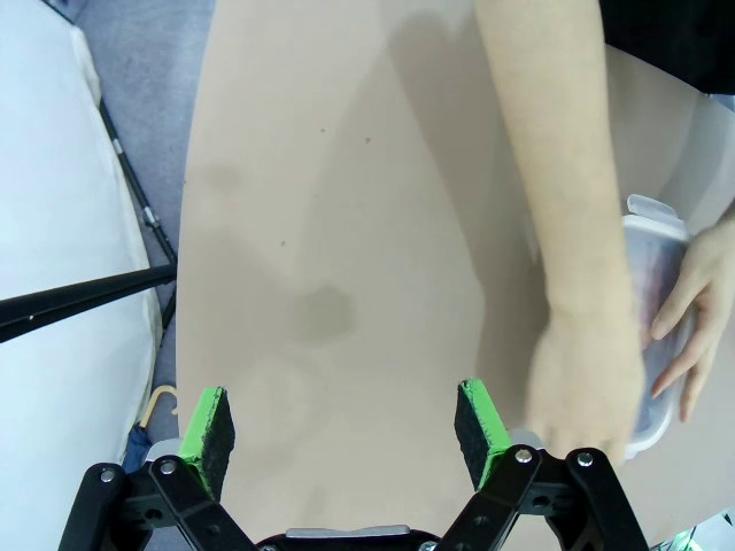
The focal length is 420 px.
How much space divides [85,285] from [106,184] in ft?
2.033

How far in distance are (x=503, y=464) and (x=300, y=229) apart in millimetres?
232

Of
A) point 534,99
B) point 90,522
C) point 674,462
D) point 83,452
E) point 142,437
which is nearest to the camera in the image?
point 90,522

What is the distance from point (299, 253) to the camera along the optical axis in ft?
0.969

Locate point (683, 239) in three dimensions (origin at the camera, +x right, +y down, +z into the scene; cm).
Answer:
(25.3, -3.4, 26.5)

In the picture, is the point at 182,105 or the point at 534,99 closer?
the point at 534,99

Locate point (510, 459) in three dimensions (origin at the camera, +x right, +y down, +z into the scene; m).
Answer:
(0.036, 0.045, 0.094)

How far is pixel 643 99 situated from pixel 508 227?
0.209 meters

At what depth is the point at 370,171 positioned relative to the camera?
0.967 feet

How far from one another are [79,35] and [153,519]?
1.543 metres

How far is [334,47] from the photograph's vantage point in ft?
0.921

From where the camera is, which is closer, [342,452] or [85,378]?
[342,452]

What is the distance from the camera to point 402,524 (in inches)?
13.09

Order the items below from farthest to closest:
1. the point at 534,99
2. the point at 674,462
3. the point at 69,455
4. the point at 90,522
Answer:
the point at 69,455, the point at 674,462, the point at 534,99, the point at 90,522

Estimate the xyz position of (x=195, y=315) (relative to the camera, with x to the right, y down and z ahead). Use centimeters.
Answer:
(-12.7, 2.5, 29.1)

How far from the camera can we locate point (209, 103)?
0.275 meters

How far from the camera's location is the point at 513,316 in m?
0.321

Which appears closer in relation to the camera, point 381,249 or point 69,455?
point 381,249

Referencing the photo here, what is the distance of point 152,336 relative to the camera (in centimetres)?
104.7

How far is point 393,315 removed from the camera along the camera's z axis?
30.9 centimetres

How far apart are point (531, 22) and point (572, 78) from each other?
0.037 metres

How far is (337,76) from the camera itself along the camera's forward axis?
284 millimetres

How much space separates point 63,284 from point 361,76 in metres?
0.758
